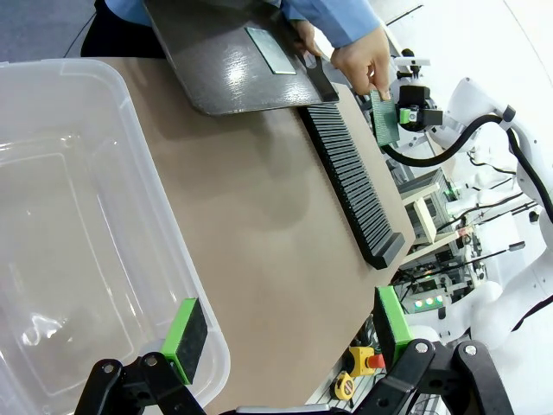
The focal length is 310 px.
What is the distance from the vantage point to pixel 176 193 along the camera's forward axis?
0.40 metres

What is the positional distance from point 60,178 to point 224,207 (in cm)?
23.2

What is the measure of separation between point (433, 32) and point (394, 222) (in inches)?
124.36

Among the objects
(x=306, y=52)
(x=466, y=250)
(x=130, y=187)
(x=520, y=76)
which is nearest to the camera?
(x=130, y=187)

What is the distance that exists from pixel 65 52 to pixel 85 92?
134.1 cm

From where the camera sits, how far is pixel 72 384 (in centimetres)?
22.3

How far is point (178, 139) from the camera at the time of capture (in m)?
0.43

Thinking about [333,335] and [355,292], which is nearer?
[333,335]

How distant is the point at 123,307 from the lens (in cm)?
29.5

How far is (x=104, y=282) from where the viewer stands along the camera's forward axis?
28.9cm

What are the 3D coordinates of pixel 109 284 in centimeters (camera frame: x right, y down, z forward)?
(-17.6, 7.6, 29.2)

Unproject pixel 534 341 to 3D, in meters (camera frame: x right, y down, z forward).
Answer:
(2.863, 1.431, 2.404)

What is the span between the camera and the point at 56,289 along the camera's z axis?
24.7cm

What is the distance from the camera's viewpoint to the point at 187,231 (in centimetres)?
39.1

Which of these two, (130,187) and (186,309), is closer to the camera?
(186,309)

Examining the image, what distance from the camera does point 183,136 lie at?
43.5cm

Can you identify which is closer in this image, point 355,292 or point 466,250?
point 355,292

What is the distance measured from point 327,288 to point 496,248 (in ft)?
8.70

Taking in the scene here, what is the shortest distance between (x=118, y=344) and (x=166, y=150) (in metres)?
0.26

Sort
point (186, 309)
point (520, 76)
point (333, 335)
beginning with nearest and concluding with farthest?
1. point (186, 309)
2. point (333, 335)
3. point (520, 76)

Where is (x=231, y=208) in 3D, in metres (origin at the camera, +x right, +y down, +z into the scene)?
(-0.067, -0.005, 0.459)

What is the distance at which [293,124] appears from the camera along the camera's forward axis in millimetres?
671

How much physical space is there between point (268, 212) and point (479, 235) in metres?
2.73
